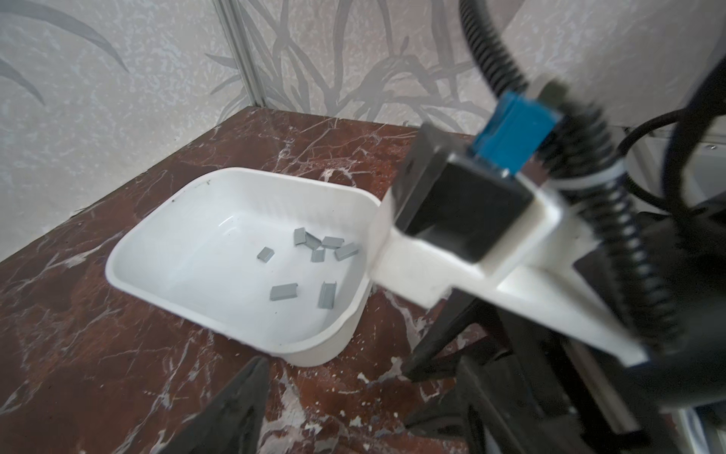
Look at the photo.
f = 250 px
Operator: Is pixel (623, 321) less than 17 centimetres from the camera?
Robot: yes
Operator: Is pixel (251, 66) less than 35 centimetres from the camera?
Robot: no
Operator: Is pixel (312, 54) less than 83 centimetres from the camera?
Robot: yes
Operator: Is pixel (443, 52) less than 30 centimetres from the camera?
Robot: no
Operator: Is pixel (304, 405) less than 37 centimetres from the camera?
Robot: yes
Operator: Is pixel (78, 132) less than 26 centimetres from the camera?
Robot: no
